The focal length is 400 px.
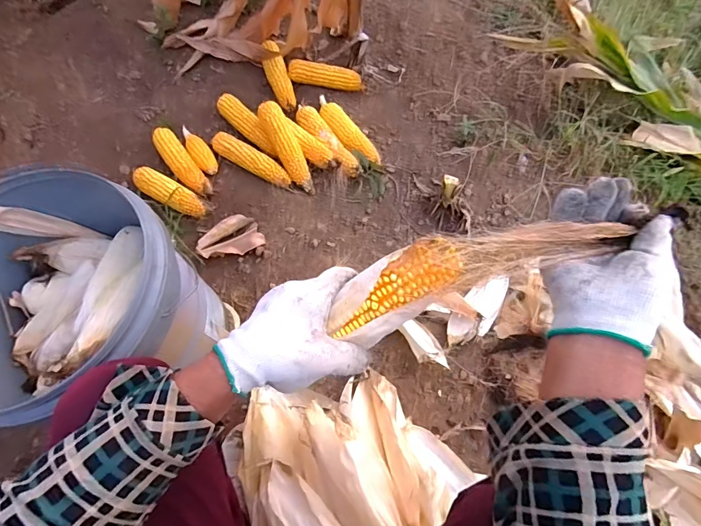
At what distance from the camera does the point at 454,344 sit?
79.6cm

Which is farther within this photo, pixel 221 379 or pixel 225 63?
pixel 225 63

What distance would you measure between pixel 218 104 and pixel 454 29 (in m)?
0.799

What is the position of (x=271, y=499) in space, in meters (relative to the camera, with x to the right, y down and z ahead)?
(-0.115, 0.342, 0.577)

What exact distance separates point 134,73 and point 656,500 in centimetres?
152.9

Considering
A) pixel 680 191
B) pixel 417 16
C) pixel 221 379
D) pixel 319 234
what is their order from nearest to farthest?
pixel 221 379 < pixel 319 234 < pixel 680 191 < pixel 417 16

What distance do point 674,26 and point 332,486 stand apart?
1643 millimetres

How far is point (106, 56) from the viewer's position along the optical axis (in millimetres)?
1184

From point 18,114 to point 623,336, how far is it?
4.606ft

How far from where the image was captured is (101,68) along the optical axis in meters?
1.167

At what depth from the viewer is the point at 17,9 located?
4.117 feet

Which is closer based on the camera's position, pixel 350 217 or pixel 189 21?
pixel 350 217

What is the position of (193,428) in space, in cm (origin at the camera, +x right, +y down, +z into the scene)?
(-11.9, 12.6, 30.2)

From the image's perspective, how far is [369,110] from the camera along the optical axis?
112.7cm

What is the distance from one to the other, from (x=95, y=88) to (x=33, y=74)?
0.191 meters

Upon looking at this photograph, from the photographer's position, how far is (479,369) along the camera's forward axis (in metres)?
0.787

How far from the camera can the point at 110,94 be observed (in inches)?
44.51

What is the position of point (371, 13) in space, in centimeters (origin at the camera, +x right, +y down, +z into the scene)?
(6.5, -79.7, 125.7)

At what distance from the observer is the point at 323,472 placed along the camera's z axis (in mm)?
577

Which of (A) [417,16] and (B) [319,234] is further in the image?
(A) [417,16]

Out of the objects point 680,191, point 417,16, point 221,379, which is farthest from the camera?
point 417,16

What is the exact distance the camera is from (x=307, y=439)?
0.581 m

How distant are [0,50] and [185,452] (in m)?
1.514
